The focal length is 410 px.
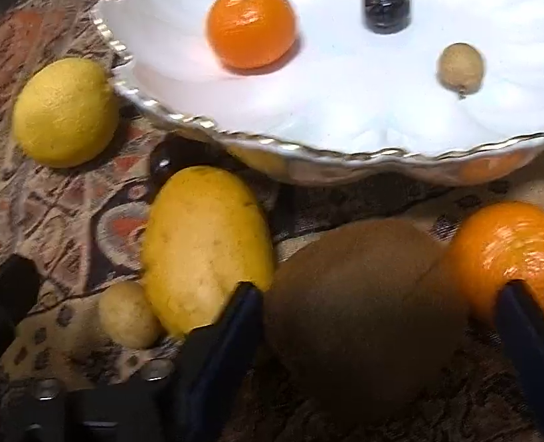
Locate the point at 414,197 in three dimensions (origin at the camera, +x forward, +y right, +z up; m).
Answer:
(0.163, 0.059, 0.010)

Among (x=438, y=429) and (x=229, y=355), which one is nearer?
(x=229, y=355)

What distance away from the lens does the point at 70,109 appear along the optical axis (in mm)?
174

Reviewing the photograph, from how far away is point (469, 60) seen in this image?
0.161 metres

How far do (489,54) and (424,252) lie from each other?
144 mm

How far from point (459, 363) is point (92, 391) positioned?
0.386 feet

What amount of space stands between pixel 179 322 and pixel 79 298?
0.068 meters

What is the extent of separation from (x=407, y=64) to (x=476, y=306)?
13.3 cm

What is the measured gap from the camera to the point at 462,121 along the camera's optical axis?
0.167 metres

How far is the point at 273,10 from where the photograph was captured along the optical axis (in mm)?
182

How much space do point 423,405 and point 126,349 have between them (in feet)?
0.383

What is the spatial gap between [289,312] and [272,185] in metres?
0.077

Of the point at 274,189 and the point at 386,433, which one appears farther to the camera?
the point at 274,189

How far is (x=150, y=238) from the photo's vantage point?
0.479 feet

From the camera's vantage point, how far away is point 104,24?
155 mm

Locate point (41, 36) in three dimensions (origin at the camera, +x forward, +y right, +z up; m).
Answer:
(0.287, -0.210, 0.144)

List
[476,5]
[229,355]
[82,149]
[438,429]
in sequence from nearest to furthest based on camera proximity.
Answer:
1. [229,355]
2. [438,429]
3. [82,149]
4. [476,5]

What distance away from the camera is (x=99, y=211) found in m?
0.191

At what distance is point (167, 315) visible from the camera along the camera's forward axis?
13.7 centimetres

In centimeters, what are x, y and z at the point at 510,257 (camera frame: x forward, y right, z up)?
(11.0, 7.2, -1.3)

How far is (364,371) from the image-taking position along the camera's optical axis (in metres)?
0.107

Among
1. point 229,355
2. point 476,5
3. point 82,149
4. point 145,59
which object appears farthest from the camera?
point 476,5

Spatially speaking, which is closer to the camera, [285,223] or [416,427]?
[416,427]
